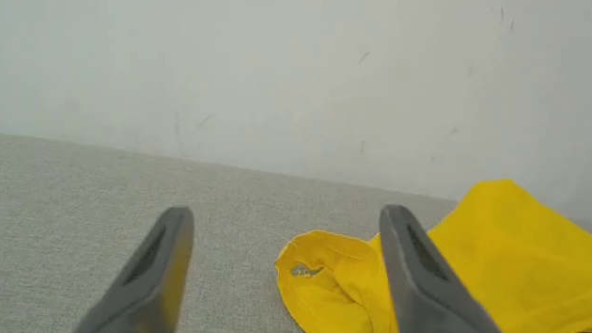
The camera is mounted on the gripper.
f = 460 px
how far is it the spot at column 252, row 279 to the spot at column 575, row 158
Measure in millimetres. Roughly is fine.
Best guess: 560 mm.

Find out if the spot at column 545, row 5 is farther than 240 mm from the camera
Answer yes or no.
Yes

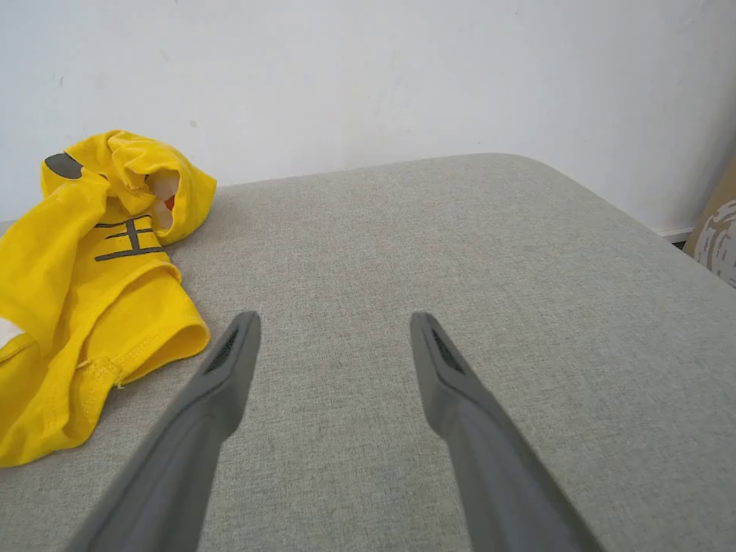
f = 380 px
how far is it the spot at column 699, row 100 to the spot at column 306, row 344
Measure in millimetres. Roughly is fine.
Best guess: 749 mm.

Find out if the spot at column 382, row 527 is farther than 86 mm from the camera
Answer yes or no.
Yes

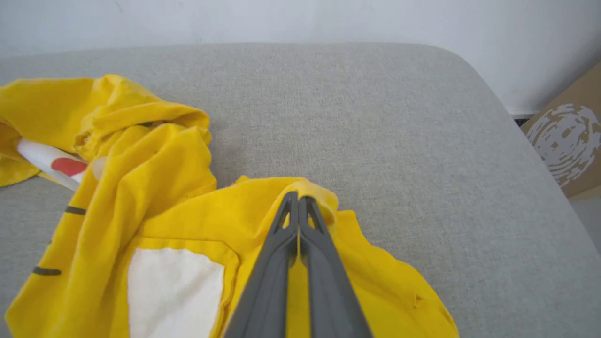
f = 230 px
how far is it the spot at column 205, row 244 to the spot at column 157, row 303
Measure in millimetres. Roughly is fine.
Best guess: 39 mm.

Find out if the spot at column 449, row 201 is farther than 390 mm from the camera
Answer yes or no.
No

